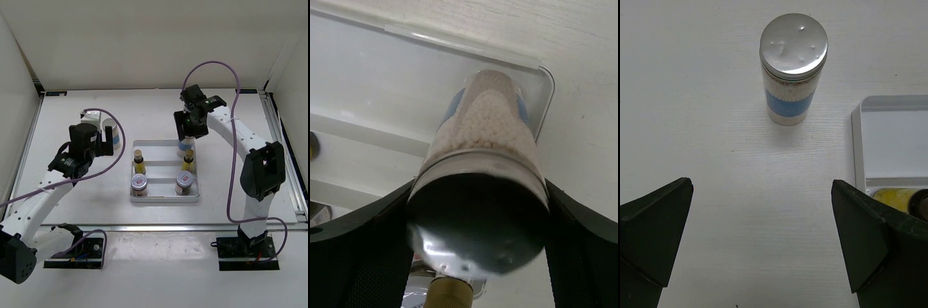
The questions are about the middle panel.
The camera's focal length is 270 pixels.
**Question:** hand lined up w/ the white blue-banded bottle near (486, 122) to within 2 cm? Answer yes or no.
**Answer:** no

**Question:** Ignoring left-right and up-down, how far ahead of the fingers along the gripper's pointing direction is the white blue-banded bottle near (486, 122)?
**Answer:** I'd say 12 mm.

